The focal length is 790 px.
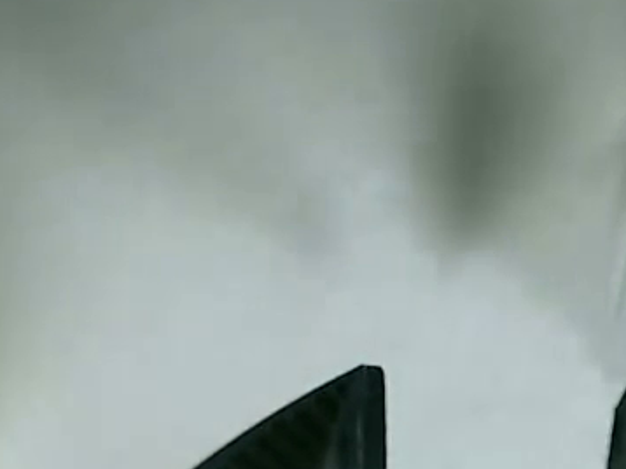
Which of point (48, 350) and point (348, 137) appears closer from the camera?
point (348, 137)

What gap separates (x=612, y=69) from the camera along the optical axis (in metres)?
0.11

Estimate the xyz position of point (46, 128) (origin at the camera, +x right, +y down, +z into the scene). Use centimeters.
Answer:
(-4.6, -1.8, 14.7)

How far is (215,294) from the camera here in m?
0.15

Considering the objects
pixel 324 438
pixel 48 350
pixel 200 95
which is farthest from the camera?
pixel 48 350

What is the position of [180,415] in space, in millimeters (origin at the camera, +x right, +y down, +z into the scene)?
(-27, 38, 167)

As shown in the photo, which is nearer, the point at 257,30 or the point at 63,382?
the point at 257,30

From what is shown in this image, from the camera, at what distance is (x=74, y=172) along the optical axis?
149 millimetres

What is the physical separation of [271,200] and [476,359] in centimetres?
4.6

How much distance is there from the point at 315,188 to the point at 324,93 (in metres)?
0.02

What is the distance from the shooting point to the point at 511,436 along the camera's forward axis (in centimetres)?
14.5

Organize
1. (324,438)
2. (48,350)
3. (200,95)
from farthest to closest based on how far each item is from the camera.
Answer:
(48,350) > (200,95) > (324,438)

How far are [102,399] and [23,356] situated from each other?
18 mm

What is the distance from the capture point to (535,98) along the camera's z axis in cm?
11.8

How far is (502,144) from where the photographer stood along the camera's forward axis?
123mm

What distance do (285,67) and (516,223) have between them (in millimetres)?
45

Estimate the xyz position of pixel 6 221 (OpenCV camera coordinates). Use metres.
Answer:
(-0.057, -0.002, 0.159)

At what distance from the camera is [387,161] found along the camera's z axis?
0.427ft

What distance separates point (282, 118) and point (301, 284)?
31 millimetres

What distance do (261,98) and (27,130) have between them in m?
0.04

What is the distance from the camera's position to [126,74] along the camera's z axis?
5.44 inches

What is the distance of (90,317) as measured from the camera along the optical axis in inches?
6.42
